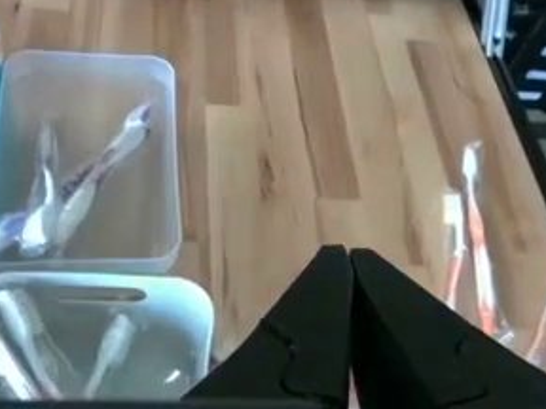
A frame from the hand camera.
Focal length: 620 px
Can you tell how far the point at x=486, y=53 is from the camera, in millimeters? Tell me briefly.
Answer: The point at x=486, y=53 is at a depth of 677 mm.
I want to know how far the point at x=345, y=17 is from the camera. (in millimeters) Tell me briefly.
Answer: Along the camera's viewing axis, the point at x=345, y=17 is 669 mm out.
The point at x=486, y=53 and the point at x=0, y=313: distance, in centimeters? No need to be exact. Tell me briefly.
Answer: A string stretched from the point at x=486, y=53 to the point at x=0, y=313 would measure 56 cm.
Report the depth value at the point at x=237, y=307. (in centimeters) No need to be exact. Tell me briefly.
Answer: The point at x=237, y=307 lies at roughly 46 cm from the camera.
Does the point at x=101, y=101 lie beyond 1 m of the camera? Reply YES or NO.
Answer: NO
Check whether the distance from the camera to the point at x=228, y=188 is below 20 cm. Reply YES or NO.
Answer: NO
